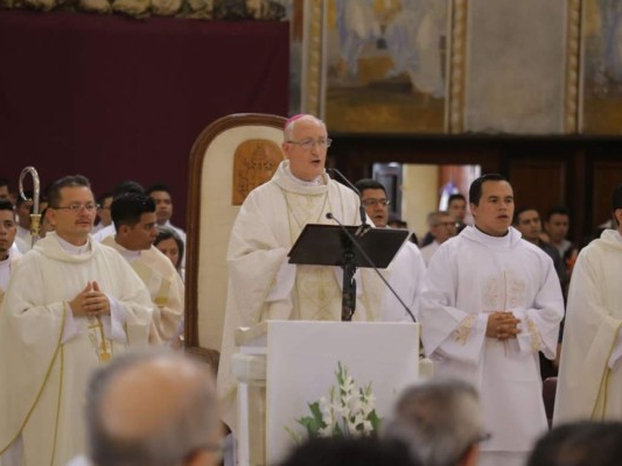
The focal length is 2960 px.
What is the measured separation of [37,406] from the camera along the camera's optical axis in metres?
16.4

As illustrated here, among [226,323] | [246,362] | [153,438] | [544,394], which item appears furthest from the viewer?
[544,394]

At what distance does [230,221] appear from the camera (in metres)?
18.5

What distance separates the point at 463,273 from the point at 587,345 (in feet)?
2.72

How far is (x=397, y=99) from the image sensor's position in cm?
3382

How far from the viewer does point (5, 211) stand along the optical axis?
17.9 meters

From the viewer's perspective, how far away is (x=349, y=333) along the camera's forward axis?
1295 cm

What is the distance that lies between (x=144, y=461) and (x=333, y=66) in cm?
2807

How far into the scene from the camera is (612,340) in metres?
16.9

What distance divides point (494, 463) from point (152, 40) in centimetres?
1636

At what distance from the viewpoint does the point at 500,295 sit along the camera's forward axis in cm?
1707

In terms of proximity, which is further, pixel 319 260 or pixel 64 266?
pixel 64 266

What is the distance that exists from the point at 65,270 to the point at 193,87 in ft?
53.4

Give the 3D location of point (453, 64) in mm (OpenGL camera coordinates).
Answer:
(1612, 1909, -33571)

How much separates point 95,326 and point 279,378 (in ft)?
11.7

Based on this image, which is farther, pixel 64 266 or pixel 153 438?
pixel 64 266

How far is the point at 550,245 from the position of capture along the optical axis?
83.0ft

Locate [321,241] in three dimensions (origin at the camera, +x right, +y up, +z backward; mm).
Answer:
(49, -41, -13766)

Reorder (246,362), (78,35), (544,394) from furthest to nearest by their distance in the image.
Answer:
(78,35) > (544,394) > (246,362)

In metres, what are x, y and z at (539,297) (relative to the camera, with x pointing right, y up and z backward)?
(1.33, -0.38, -17.23)

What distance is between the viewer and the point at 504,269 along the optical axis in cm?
1708

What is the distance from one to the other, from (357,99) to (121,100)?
113 inches

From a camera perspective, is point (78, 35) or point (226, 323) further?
point (78, 35)
